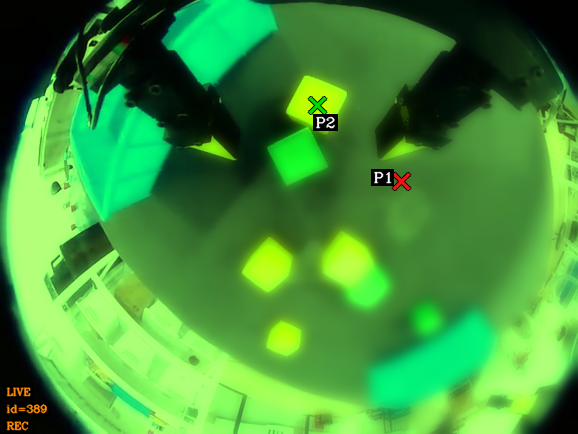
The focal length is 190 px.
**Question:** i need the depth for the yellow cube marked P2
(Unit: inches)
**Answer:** The yellow cube marked P2 sits about 3.9 inches away.

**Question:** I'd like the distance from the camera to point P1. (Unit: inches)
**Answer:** Its depth is about 5.6 inches.

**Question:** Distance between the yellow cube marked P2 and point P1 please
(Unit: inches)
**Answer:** My estimate is 3.6 inches.

